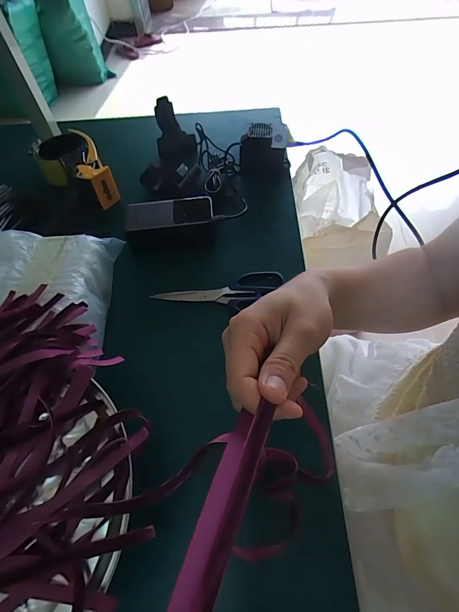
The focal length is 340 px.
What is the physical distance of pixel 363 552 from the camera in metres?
0.386

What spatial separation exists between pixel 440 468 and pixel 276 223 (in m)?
0.374

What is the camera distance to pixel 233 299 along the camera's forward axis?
1.515 ft

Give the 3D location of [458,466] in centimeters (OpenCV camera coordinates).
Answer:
(16.6, 11.6, 24.9)

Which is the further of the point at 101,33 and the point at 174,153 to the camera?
the point at 101,33

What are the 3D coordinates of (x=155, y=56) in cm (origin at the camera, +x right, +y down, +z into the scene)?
(-50.5, -171.0, 236.1)

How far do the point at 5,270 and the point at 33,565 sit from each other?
12.38 inches

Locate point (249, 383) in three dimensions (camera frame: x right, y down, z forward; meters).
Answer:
(0.011, 0.045, 0.200)

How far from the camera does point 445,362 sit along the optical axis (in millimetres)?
302

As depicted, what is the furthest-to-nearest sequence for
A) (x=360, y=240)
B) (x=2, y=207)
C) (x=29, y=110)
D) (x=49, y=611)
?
(x=360, y=240), (x=29, y=110), (x=2, y=207), (x=49, y=611)

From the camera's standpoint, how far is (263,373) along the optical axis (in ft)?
0.655

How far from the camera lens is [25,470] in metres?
0.285

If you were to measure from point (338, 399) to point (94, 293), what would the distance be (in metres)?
0.349

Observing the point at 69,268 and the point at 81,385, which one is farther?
the point at 69,268

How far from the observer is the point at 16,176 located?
2.190 ft

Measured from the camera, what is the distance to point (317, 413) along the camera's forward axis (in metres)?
0.353

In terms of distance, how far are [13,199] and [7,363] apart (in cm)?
34.5

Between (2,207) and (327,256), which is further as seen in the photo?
(327,256)

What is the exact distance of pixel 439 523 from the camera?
0.295m

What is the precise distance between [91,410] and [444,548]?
0.331 metres

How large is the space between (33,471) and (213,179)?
1.508 ft

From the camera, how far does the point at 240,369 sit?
0.669ft

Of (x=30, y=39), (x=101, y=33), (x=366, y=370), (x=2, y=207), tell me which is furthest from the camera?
(x=101, y=33)
